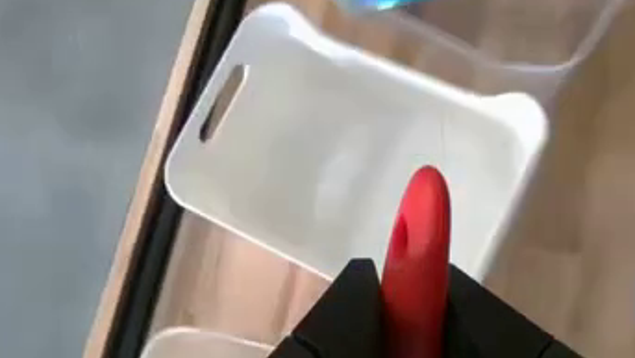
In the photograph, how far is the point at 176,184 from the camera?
365 millimetres

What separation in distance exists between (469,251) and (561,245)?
0.194 ft

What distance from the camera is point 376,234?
0.404 metres

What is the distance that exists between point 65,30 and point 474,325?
1.734 metres

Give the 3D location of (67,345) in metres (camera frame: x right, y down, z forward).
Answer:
(-0.573, 0.384, 1.398)

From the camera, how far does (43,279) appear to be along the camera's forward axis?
1.459 meters

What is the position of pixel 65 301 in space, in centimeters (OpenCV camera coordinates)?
(-58.7, 28.7, 142.7)

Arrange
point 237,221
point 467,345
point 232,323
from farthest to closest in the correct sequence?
1. point 232,323
2. point 237,221
3. point 467,345

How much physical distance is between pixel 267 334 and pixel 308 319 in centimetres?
34.2

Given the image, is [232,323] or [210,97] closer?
[210,97]

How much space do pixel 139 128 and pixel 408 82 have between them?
1207 mm

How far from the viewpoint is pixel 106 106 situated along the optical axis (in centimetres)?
152.6

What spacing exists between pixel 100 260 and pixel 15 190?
32.2 cm

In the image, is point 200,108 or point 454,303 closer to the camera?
point 454,303

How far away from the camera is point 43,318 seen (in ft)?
4.705

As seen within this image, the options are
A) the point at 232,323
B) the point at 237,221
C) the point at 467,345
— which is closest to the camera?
the point at 467,345

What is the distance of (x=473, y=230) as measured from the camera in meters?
0.389

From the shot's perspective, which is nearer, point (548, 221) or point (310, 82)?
point (548, 221)

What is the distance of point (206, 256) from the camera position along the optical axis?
0.436 m

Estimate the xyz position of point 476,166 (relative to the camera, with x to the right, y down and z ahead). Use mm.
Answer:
(108, -9, 400)

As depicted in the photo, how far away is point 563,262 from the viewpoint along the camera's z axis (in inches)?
14.71

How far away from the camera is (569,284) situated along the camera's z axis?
36.9 cm
